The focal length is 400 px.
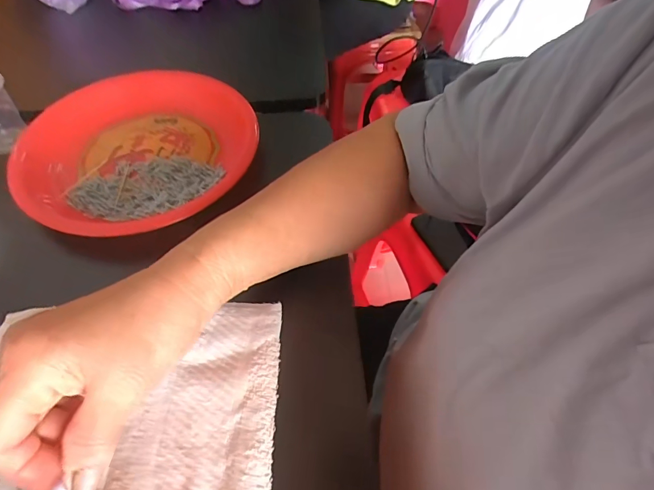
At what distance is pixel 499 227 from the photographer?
26.3 cm

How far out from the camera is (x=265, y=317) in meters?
0.301

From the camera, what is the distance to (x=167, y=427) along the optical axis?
10.12 inches

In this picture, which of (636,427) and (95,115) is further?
(95,115)

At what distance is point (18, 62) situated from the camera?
65.4 centimetres

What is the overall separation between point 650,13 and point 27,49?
809 mm

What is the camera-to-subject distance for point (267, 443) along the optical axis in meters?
0.249

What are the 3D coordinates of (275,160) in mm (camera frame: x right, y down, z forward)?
(-53, -86, 402)

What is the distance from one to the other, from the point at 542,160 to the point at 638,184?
5.7 cm

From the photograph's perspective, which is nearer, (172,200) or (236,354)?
(236,354)

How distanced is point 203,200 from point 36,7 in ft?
1.644

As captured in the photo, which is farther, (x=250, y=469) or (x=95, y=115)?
(x=95, y=115)

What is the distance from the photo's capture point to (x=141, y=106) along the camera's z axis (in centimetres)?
44.0

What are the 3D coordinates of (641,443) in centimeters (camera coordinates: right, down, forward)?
(12.8, 8.1, 16.0)

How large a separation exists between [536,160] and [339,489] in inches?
12.00

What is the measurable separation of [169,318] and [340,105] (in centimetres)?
119.0

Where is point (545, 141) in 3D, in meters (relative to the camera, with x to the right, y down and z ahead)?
(0.123, -0.058, 0.223)

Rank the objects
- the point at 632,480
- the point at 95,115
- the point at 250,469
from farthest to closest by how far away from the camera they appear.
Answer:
the point at 95,115 > the point at 250,469 > the point at 632,480

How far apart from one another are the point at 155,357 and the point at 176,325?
1.8cm

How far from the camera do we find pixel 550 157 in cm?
22.3

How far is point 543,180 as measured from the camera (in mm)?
229

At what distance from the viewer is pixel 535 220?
0.230 m

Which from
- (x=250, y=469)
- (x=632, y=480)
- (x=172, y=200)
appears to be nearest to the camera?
(x=632, y=480)
